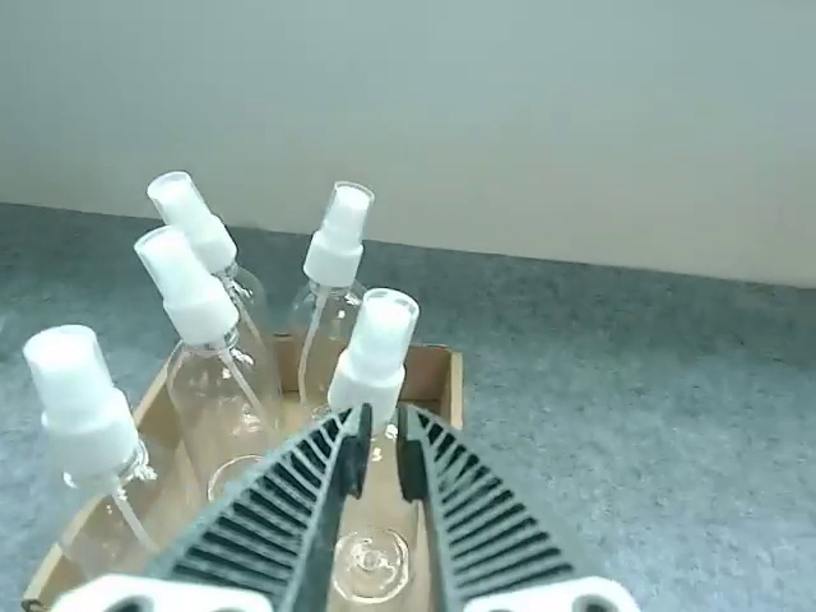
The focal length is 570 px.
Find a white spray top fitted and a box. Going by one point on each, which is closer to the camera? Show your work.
White spray top fitted: pixel (89, 426), depth ~ 16.3 cm
Box: pixel (431, 388), depth ~ 32.9 cm
Compare the depths: 16.3 < 32.9
Answer: white spray top fitted
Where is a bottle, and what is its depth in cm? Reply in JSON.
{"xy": [225, 398], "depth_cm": 23.2}
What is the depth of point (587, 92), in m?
0.386
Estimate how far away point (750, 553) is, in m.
0.271
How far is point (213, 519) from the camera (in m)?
0.087
